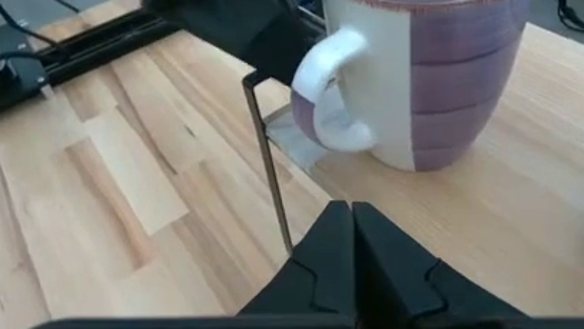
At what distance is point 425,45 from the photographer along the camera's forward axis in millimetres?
175

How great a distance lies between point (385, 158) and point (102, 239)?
299 mm

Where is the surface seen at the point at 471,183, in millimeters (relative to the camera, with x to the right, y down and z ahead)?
(90, 9, 228)

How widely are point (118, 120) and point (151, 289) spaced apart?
0.774 feet

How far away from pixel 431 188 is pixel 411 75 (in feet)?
0.225

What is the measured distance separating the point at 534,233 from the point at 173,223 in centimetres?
31.3

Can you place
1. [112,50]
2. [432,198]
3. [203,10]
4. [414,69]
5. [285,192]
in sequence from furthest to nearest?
1. [112,50]
2. [285,192]
3. [432,198]
4. [203,10]
5. [414,69]

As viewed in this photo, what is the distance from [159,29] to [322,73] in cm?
53.4

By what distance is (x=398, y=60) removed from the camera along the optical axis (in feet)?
0.605

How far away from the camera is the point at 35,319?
38.4 centimetres

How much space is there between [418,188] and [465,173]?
2.6 cm

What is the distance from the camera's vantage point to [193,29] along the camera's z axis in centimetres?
21.0

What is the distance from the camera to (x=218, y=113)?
53.1 cm

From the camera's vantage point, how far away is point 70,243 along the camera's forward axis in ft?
1.414

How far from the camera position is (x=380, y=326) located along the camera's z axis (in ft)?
0.250

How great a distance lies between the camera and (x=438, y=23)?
0.550 ft

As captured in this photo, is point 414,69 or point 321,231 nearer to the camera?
point 321,231

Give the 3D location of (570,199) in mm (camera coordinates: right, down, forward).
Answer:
(132, 17, 213)

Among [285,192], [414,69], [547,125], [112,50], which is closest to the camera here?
[414,69]

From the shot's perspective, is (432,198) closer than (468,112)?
No

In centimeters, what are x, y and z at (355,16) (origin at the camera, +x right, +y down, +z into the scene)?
(2.6, -6.0, 18.4)

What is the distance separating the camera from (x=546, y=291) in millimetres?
187

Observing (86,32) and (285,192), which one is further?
(86,32)
